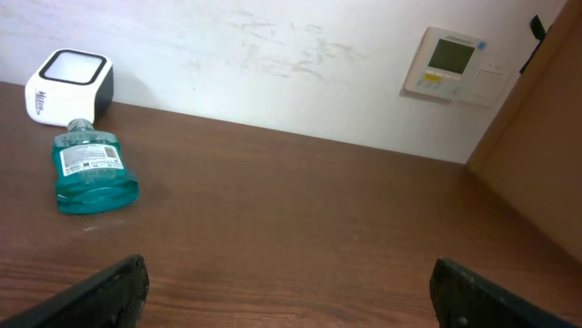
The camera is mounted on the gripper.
Distance from the jaw tips to the teal bottle along the approach axis? Measure in cm. Number only.
Answer: 19.8
Tell me the sideways offset of the teal bottle relative to the end effector. Measure in cm.
Answer: left: 20.4
